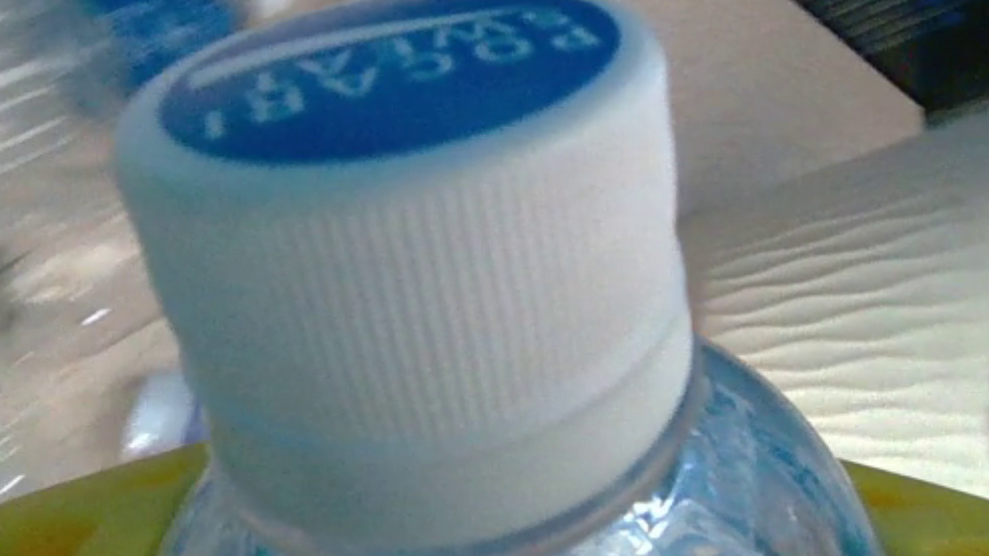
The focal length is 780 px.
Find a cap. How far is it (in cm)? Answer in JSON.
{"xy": [402, 201], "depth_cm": 4.8}
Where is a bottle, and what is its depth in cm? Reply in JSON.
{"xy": [490, 472], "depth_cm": 5.3}
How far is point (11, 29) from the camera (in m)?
0.233
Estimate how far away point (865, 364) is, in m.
0.328
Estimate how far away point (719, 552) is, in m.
0.057
